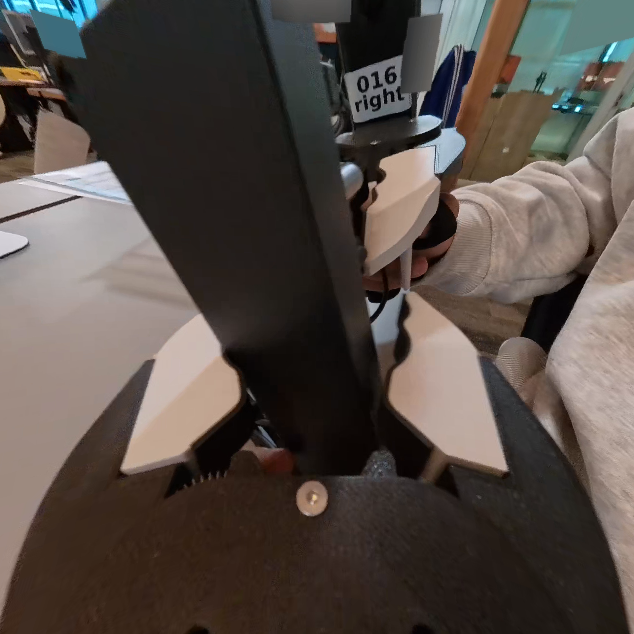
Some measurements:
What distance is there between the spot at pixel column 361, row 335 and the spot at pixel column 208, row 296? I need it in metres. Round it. About 0.04 m
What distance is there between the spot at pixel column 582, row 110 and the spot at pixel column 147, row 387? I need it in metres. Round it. About 5.75 m
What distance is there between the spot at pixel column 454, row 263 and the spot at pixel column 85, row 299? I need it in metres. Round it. About 0.38 m
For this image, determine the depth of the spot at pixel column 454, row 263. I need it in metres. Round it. About 0.26 m
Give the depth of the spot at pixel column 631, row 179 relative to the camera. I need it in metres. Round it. About 0.22 m
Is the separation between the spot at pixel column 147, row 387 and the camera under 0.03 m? No
